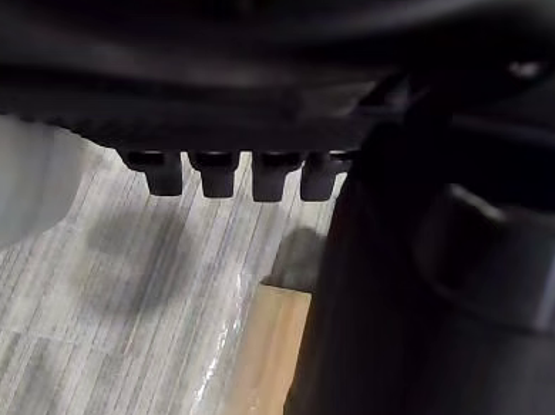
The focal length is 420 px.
### Order the spot at [248, 105] and the spot at [437, 245] by distance to the camera: which is closest? Return JSON.
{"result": "spot at [437, 245]"}

### Order the spot at [275, 191] and the spot at [198, 117] by distance to the camera: which is closest? Return JSON.
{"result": "spot at [198, 117]"}

### Order the spot at [49, 155] and the spot at [93, 275] by distance to the camera: which is closest? Return JSON.
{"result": "spot at [49, 155]"}

### camera to the spot at [510, 371] distance pls
I need it in inches. Return JSON.
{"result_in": 1.7}

